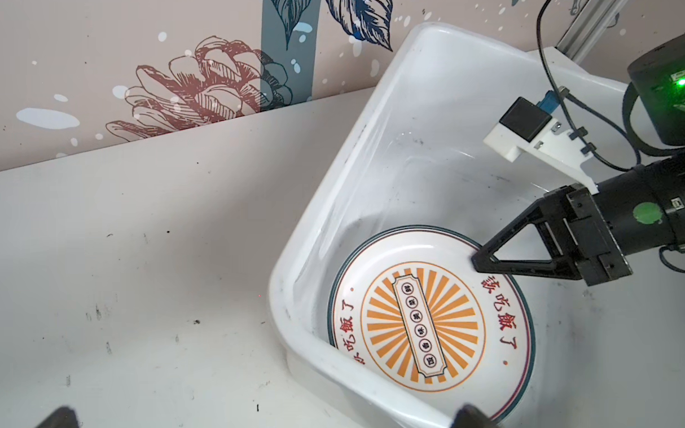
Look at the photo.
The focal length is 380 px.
Give the depth of point (112, 60) relative to the camera.
Answer: 39.6 cm
depth of point (223, 371)
Answer: 34.2 cm
At what distance from the camera does point (294, 53) appear?
Answer: 53.4 cm
Please estimate how far point (594, 313) lies from point (223, 371).
Answer: 38.7 cm
